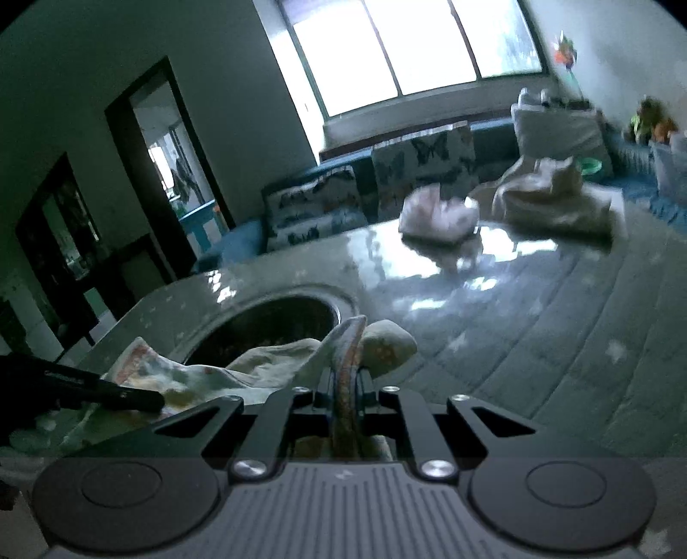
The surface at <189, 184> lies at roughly 150.3 in from the camera.
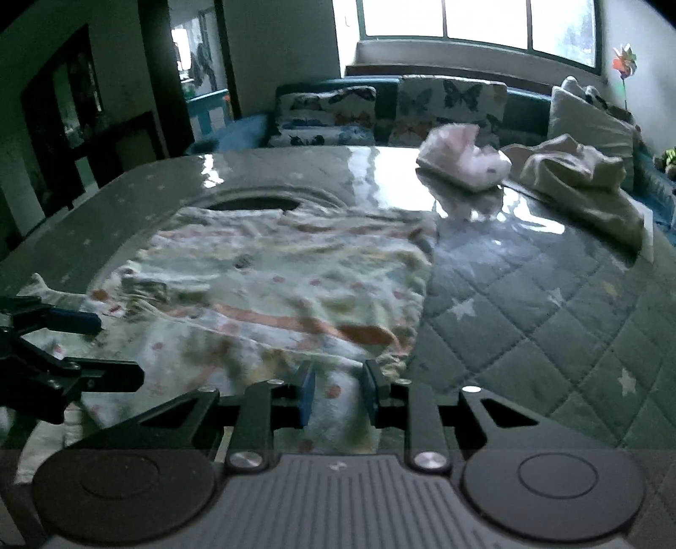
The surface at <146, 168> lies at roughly 26.2 in from the camera.
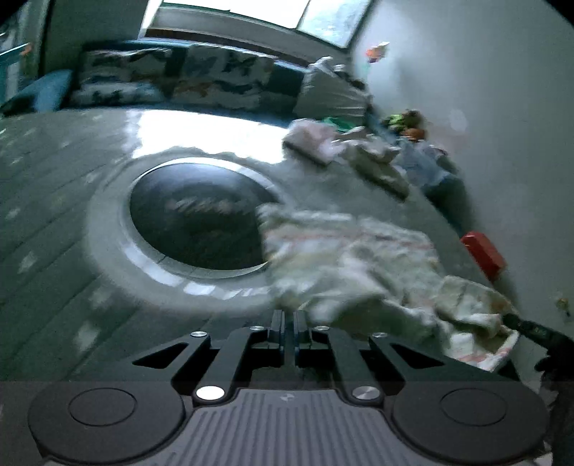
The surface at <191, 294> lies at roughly 9.5 in from the camera.
